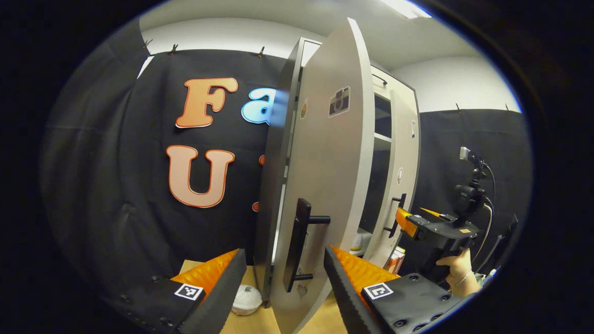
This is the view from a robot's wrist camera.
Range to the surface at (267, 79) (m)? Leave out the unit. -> 0.797
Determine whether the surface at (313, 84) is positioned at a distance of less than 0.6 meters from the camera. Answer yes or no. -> Yes
